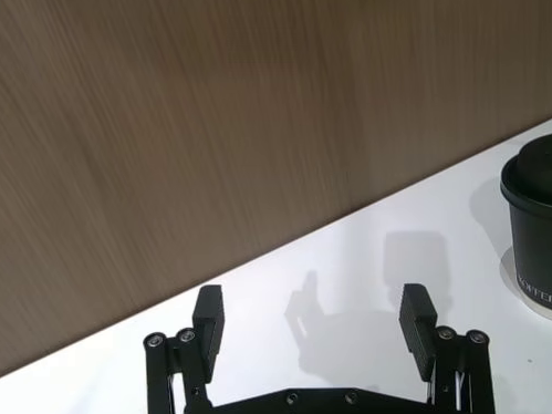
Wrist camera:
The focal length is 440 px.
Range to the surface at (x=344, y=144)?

16.7 in

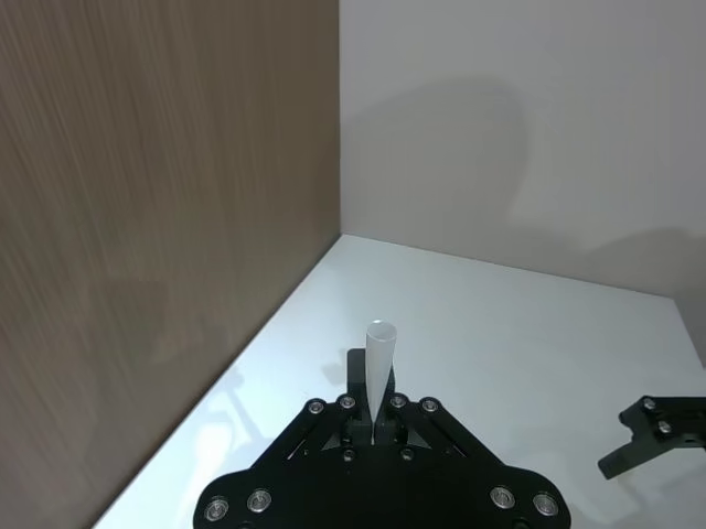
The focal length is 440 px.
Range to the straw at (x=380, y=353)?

6.1 in

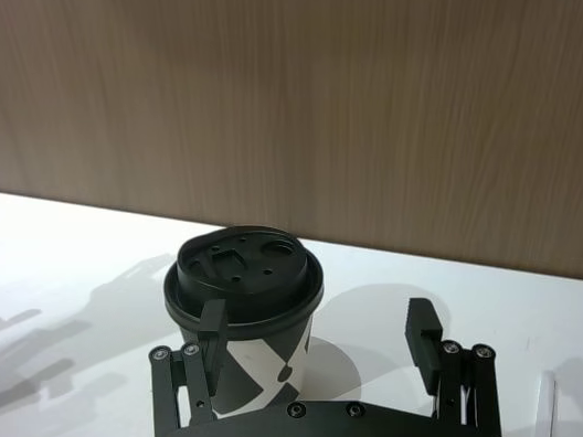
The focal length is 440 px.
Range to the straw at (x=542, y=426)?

10.4 in

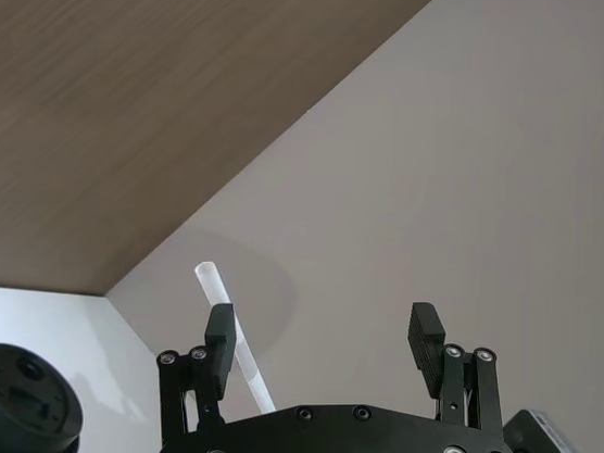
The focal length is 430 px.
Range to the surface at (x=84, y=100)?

15.7 in

